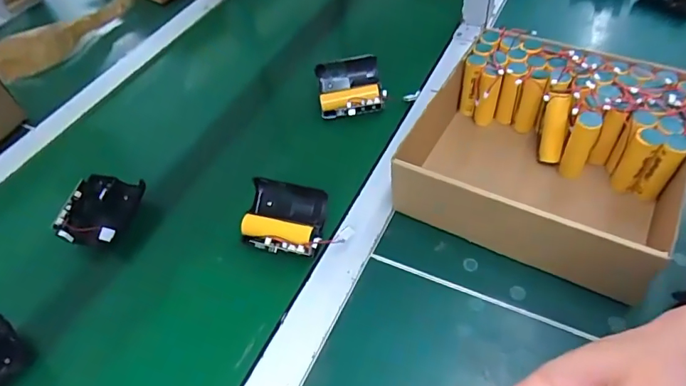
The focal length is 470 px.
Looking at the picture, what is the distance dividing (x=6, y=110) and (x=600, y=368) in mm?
706

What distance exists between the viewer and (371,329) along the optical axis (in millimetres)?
404

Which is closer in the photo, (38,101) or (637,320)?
(637,320)

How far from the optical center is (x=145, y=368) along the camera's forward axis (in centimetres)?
41.2

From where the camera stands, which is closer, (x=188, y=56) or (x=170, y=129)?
(x=188, y=56)

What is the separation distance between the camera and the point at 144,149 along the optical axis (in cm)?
93.8

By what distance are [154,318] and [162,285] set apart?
0.032 meters

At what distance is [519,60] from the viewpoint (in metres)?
0.501

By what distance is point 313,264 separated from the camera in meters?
0.441

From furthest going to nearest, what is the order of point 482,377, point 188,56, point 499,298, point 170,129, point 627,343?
point 170,129, point 188,56, point 499,298, point 482,377, point 627,343

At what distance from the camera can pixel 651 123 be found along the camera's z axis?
425 millimetres

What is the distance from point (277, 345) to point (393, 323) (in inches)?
4.02

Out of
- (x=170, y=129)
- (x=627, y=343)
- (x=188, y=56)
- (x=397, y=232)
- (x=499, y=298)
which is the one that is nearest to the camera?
(x=627, y=343)

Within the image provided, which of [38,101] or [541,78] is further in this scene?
[38,101]

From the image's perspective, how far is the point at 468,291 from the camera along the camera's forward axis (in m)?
0.417

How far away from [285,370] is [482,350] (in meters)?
0.164

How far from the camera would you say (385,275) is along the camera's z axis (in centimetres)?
43.4

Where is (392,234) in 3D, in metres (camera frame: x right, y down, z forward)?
(0.049, 0.041, 0.462)

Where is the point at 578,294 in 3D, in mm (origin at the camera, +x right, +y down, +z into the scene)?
(204, 88, 405)

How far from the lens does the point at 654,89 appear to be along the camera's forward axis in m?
0.446

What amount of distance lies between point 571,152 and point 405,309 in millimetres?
230

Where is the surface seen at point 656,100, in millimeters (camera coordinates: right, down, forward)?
(292, -86, 435)

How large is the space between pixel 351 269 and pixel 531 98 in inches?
10.14
